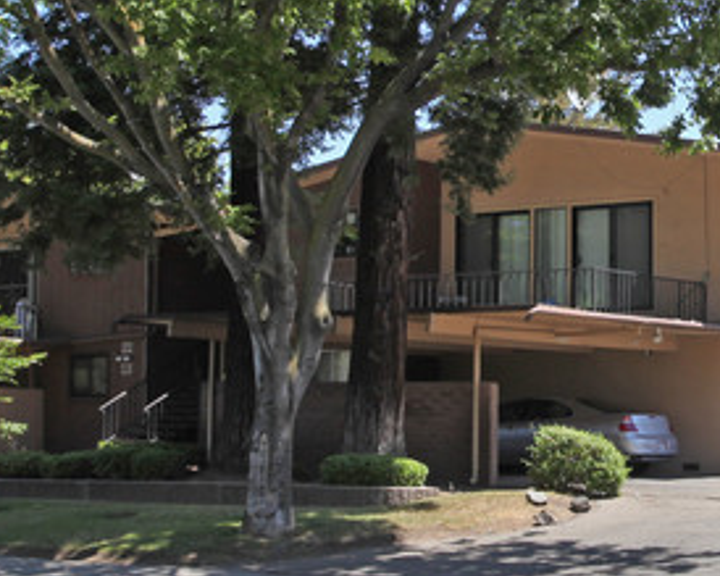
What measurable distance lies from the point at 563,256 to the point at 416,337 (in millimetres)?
6365

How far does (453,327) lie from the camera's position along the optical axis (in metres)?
24.7

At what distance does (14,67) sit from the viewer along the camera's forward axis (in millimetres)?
22499

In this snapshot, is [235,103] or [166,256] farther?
[166,256]

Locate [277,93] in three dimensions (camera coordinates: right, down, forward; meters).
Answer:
(-0.86, -2.04, 15.53)

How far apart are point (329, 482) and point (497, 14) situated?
837 centimetres

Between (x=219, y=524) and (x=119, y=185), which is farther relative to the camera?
(x=119, y=185)

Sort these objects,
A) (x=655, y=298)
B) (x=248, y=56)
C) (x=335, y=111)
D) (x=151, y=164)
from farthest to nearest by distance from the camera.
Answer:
(x=655, y=298)
(x=335, y=111)
(x=151, y=164)
(x=248, y=56)

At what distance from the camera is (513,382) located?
102 ft

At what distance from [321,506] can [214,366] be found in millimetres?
11555

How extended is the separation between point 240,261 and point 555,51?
4.54 m

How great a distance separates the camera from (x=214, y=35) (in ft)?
49.1

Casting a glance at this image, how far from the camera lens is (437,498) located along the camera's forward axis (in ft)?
69.0

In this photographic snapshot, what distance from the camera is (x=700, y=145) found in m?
16.9

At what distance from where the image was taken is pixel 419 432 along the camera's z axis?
85.4 feet

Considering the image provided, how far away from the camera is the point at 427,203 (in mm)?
32835

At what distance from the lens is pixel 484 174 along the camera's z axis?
2407cm

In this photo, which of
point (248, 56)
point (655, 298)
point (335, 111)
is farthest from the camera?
point (655, 298)

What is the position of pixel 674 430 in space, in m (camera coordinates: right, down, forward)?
(6.18, 2.80, 28.56)

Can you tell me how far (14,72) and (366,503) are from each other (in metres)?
8.29

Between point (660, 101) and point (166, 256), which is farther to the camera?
point (166, 256)

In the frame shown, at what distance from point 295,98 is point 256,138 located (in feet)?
2.44

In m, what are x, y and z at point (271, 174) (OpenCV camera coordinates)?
(-1.04, -1.35, 17.65)
